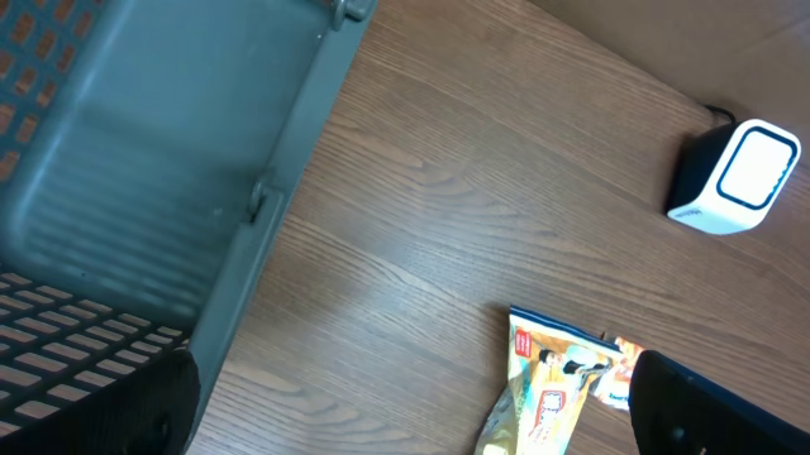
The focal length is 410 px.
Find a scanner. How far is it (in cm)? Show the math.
Position in the image: (741, 177)
Endpoints: (703, 230), (758, 119)
Span in pixels = √((758 - 703)² + (230 - 119)²) = 124 px
Real span ≈ 14.0 cm
Distance = focal length × real span / span in pixels = 410 × 14.0 / 124 = 46.3 cm
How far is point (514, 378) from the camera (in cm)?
46.8
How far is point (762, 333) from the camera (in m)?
0.544
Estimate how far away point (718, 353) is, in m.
0.531
